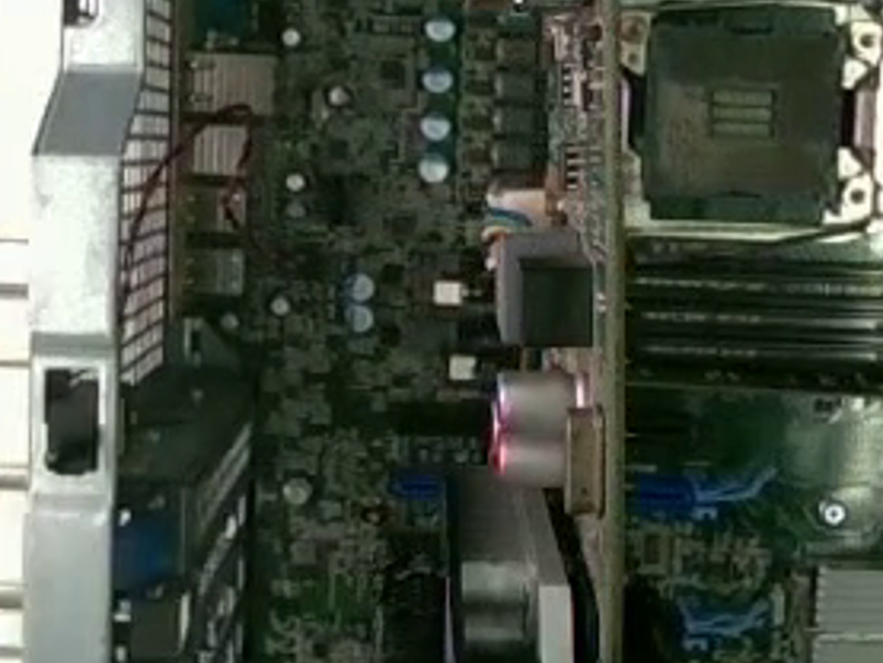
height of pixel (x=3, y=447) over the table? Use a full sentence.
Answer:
Relative to the table, the height of pixel (x=3, y=447) is 0.0 inches.
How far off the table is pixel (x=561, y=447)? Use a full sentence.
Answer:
Pixel (x=561, y=447) is 10.0 inches above the table.
